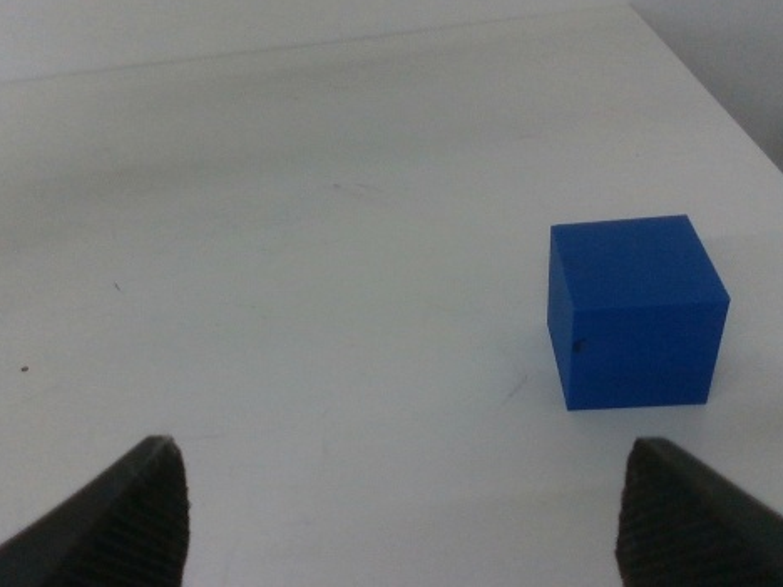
Operator: how much distance between gripper fingers and the blue cube at <638, 311>
[centimetres]
Robot: 16 cm in a straight line.
